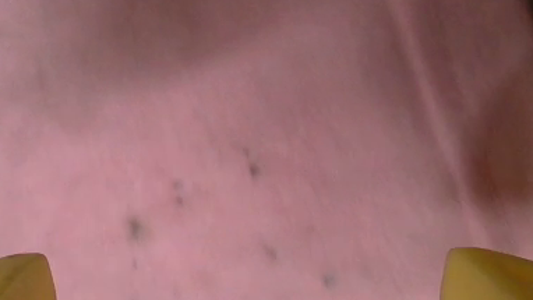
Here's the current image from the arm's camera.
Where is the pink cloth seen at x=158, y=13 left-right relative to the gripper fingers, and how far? left by 1.9 centimeters
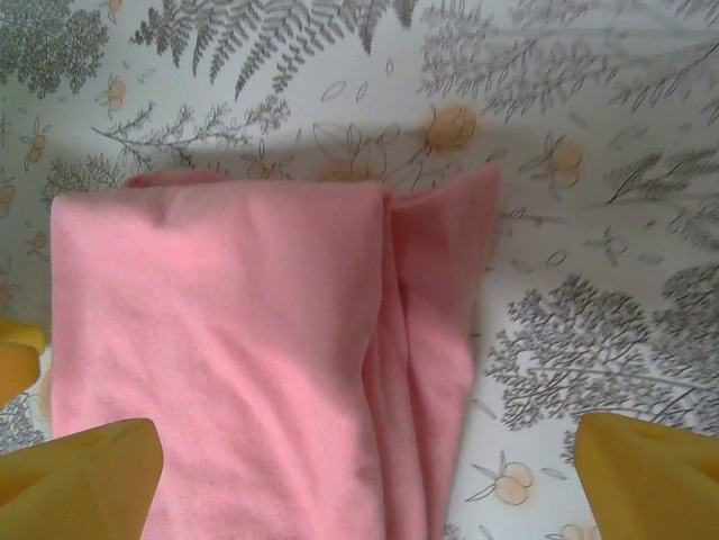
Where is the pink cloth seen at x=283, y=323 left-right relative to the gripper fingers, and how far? left by 2.6 centimeters
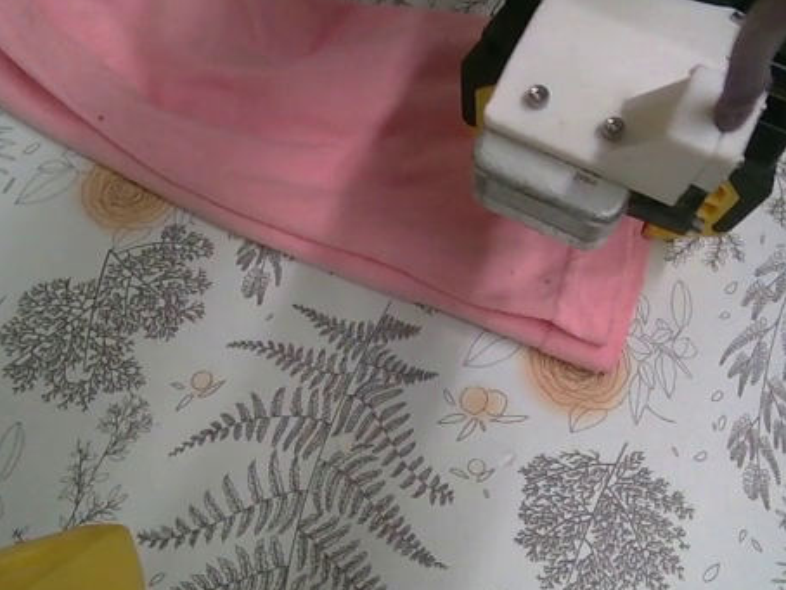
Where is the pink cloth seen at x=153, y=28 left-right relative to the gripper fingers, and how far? left by 14.3 centimeters
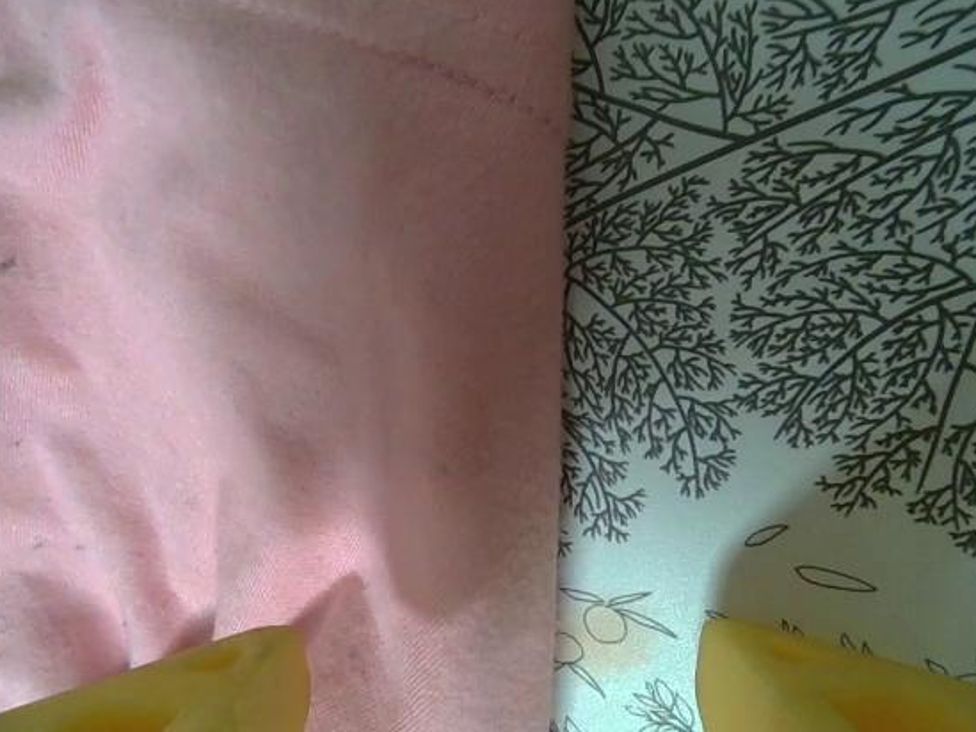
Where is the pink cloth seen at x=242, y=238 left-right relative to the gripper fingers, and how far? left by 3.8 centimeters
